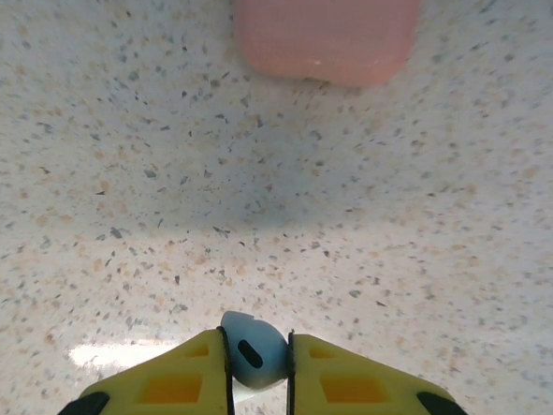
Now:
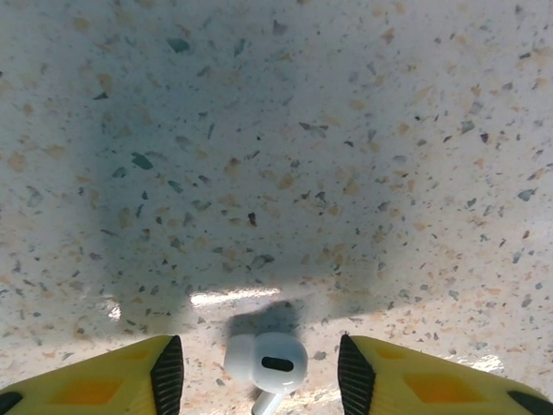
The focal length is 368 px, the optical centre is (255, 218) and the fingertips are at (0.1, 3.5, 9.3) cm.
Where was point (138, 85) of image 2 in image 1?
[123, 191]
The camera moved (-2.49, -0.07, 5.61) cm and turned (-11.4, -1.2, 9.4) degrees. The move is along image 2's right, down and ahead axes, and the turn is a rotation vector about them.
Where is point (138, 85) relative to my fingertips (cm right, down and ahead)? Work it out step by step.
Same point in image 1: (123, 191)
Lens distortion: small
With the camera's turn undone = (123, 191) rotated by (11.4, 1.2, -9.4) degrees = (119, 138)
Shift in y = 138 - 85 = 53 px
Pixels from centre = 138 - 218 = -80 px
Depth = (focal length * move down - pixels from centre * move ahead) / shift = (368 * (-0.07) - (-80) * 5.61) / 53 = (-25.76 - (-448.8)) / 53 = 423.04 / 53 = 8.0 cm
Right of the camera = (x - centre x) * depth / focal length = (138 - 255) * 8.0 / 368 = -2.5 cm
Down from the camera = (y - centre y) * depth / focal length = (85 - 218) * 8.0 / 368 = -2.9 cm
Offset = (right, down, depth) - fingertips = (-2.5, -2.9, 8.0) - (0.1, 3.5, 9.3) = (-2.6, -6.4, -1.3) cm
Is that point where the fingertips would close? no
